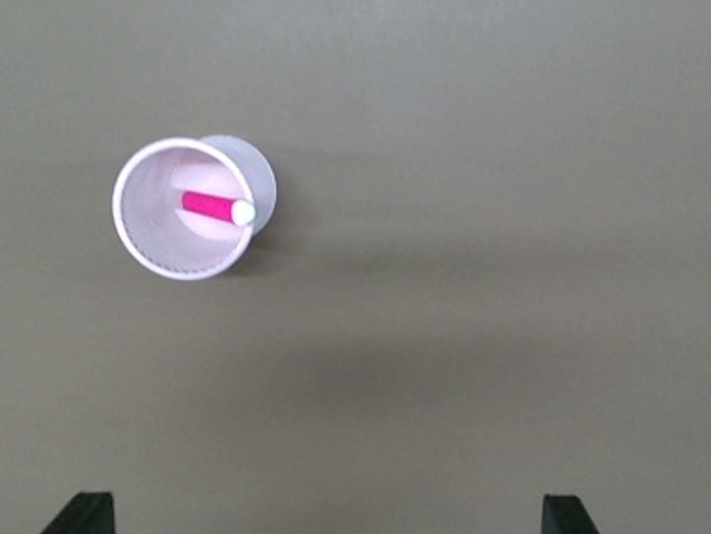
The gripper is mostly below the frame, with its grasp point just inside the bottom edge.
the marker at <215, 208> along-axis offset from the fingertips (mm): 322
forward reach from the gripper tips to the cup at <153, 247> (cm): 31.8
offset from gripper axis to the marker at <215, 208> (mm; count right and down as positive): (-97, -53)
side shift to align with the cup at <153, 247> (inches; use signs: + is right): -5.4
